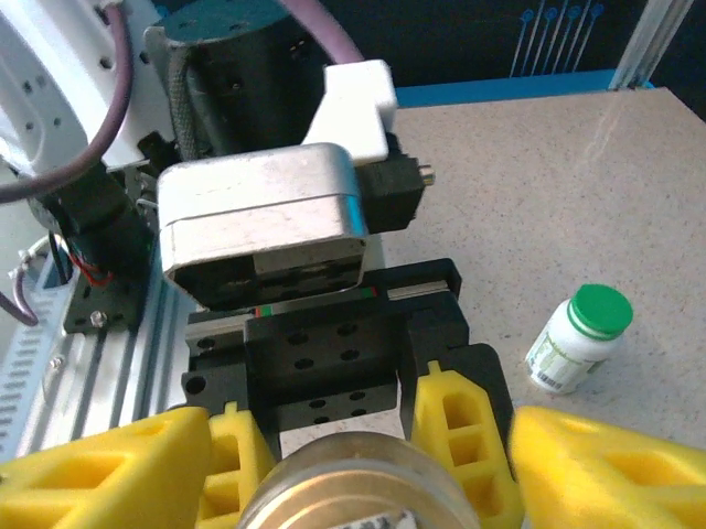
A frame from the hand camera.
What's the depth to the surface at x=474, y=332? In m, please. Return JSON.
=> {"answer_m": 0.412}
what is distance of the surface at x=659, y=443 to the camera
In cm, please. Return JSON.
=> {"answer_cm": 7.1}
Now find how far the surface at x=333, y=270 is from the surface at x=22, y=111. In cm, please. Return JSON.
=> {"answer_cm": 31.0}
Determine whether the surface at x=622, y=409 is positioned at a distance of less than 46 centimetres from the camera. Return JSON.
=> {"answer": true}
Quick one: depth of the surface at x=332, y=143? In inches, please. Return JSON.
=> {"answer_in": 3.6}
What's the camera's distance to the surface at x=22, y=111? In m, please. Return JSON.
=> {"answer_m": 0.292}
